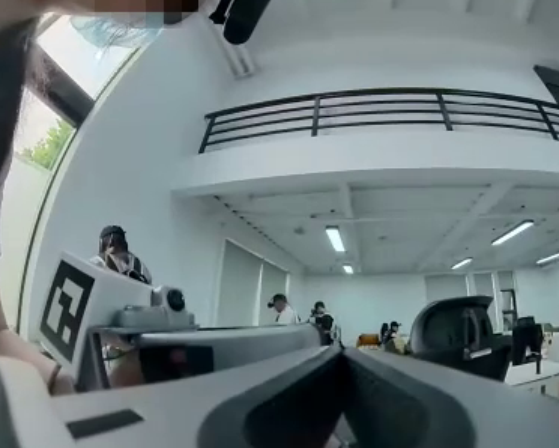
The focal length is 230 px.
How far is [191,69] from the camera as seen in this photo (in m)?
2.462

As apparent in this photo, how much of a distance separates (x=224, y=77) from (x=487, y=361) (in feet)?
12.715

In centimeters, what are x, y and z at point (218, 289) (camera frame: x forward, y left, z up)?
(296.3, 80.4, -82.2)

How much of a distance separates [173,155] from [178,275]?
123.1cm

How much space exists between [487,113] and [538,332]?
110.60 inches

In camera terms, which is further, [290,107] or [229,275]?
[229,275]

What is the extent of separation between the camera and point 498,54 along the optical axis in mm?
1911

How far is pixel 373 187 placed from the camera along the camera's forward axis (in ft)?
7.676

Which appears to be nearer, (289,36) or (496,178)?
(496,178)

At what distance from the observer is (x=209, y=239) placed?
294.2 cm

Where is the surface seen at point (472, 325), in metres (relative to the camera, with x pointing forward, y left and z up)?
(0.428, -0.503, -0.280)

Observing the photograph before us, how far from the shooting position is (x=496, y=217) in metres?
2.235

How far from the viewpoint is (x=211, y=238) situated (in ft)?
9.737

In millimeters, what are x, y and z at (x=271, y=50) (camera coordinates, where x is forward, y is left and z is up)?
(3020, 269, 2531)

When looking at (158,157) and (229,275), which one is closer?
(158,157)

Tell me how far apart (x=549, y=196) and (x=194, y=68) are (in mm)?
4714

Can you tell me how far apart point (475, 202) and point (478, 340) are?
2.656 meters

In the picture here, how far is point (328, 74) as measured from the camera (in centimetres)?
258.1

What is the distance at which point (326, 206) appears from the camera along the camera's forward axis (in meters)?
2.796

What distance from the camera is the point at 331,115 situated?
233.6 centimetres

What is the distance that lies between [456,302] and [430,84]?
280.3 centimetres
